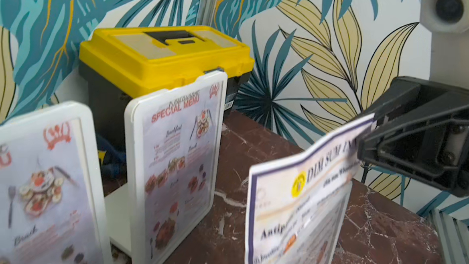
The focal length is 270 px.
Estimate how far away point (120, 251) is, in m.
0.35
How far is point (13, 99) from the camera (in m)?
0.45
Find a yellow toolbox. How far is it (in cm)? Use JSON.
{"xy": [137, 61], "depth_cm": 40.2}
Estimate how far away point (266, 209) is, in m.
0.13
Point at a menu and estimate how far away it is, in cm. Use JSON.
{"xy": [298, 185], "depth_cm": 13.9}
